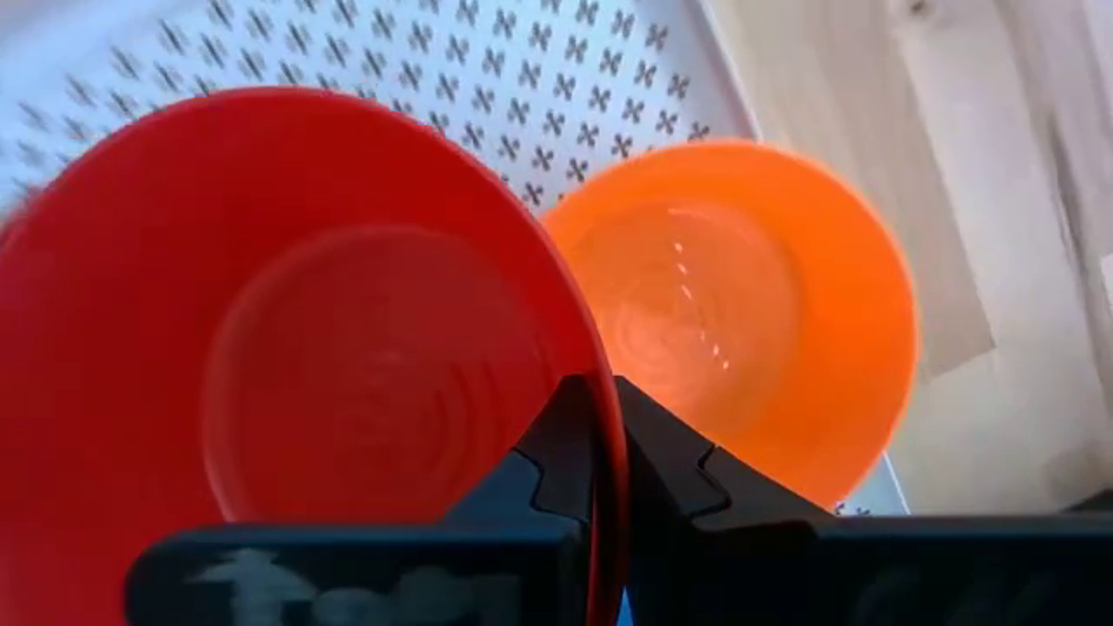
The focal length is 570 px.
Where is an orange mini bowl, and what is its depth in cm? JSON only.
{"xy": [733, 254], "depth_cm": 17.8}
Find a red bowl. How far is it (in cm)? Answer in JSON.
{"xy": [299, 329], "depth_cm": 13.8}
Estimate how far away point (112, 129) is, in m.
0.168
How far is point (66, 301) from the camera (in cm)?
11.7
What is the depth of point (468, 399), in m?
0.136
